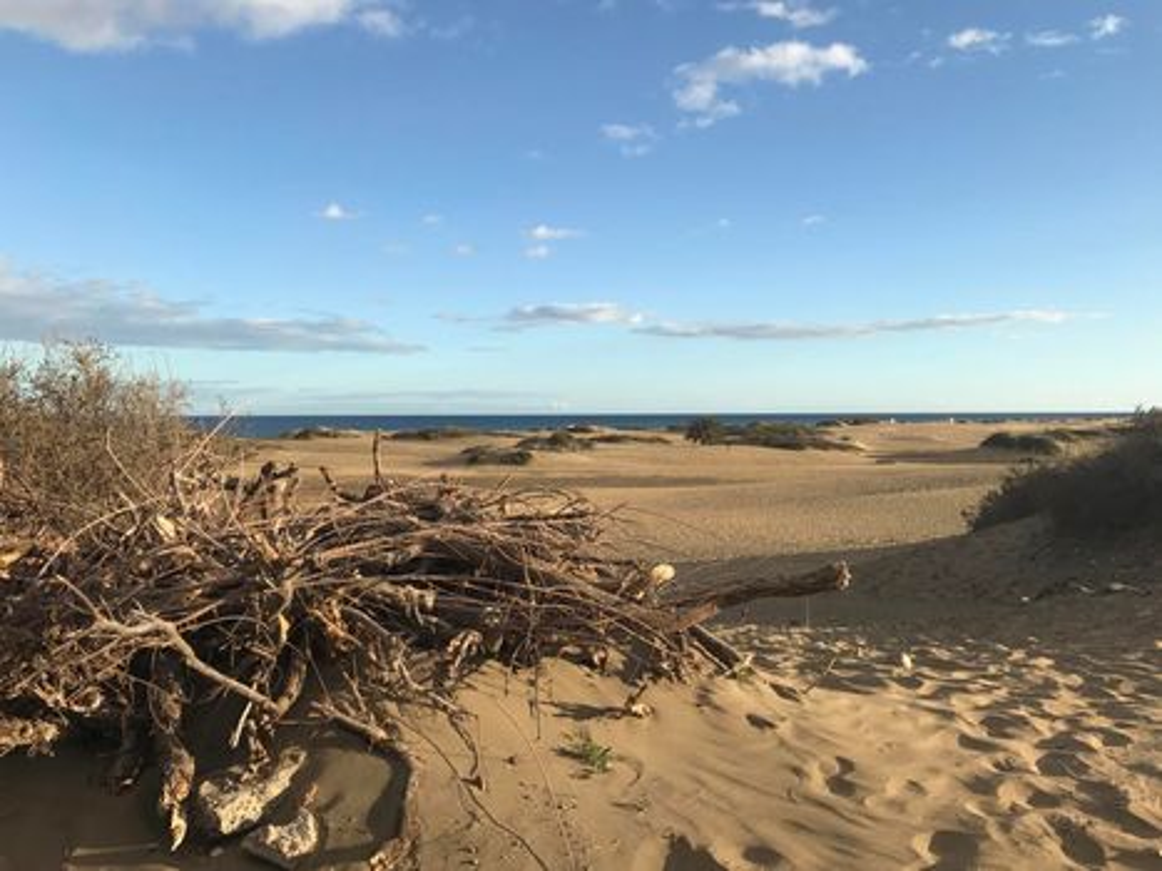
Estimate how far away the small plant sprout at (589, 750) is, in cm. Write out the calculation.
Endpoints: (569, 736), (610, 770)
Real span ~ 21.8 cm
Span in pixels = sqrt((610 - 569)**2 + (770 - 736)**2) = 53 px
Focal length ~ 1170 px
Distance from the camera = focal length * real span / span in pixels = 1170 * 21.8 / 53 = 481.2 cm
